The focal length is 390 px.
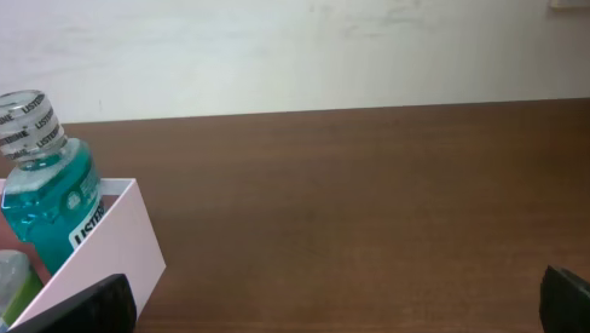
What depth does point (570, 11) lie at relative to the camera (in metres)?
0.507

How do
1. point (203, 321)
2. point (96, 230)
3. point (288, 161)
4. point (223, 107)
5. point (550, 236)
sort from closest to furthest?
point (96, 230), point (203, 321), point (550, 236), point (288, 161), point (223, 107)

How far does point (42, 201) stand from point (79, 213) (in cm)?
2.5

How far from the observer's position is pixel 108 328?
0.083 m

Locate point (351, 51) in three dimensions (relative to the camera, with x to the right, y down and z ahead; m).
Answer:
(0.083, -0.169, 0.565)

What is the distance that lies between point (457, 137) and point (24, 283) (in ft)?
1.548

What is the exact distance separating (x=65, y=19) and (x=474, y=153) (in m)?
0.591

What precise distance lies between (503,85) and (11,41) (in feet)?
2.426

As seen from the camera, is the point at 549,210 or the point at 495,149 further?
the point at 495,149

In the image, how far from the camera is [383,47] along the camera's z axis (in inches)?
21.99

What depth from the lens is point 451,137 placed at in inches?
20.04

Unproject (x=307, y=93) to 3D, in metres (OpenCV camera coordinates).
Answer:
(0.021, -0.113, 0.607)

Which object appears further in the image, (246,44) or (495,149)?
(246,44)

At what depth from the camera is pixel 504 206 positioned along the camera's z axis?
38.0 centimetres

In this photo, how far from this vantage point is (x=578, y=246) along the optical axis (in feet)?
1.066

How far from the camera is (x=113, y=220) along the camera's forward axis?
277 mm

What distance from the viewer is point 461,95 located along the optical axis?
1.930ft

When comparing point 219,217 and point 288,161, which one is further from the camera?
point 288,161

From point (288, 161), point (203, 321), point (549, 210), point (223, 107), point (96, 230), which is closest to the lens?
point (96, 230)

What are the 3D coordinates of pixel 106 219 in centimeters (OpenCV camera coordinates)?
(-12.4, 3.5, 27.1)

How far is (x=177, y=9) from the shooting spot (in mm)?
552

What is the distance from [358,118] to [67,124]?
473 mm

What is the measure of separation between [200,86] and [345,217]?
34.3cm
